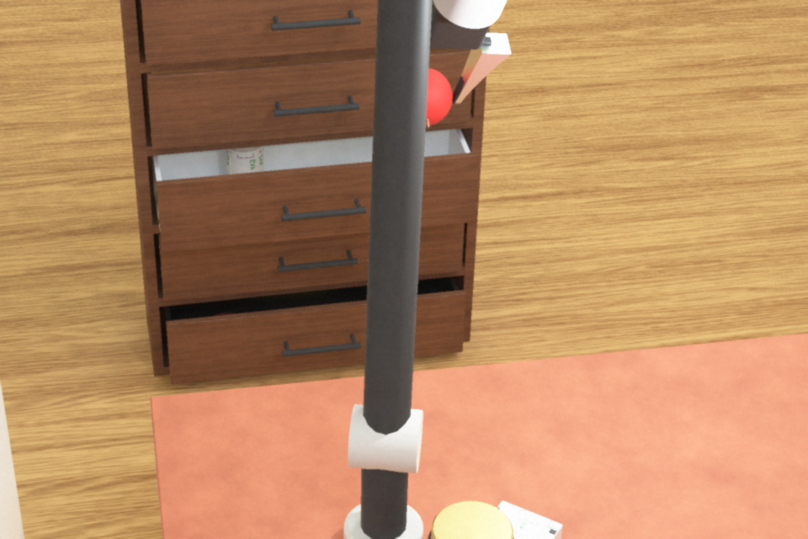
Of the two, the surface at (31, 172) and the surface at (536, 484), the one nearest the camera is the surface at (536, 484).
Relative to the surface at (420, 38), the surface at (339, 441) is further back by 0.44m.
Of the surface at (3, 537) and the surface at (167, 168), the camera is closer to the surface at (3, 537).
The distance of the surface at (167, 168) from the surface at (31, 172) is about 0.77m.
The straight-line distance between the surface at (420, 38) and the surface at (406, 96) is 0.05m.
From the viewpoint of this photo, the surface at (406, 96) is 1.51m away.
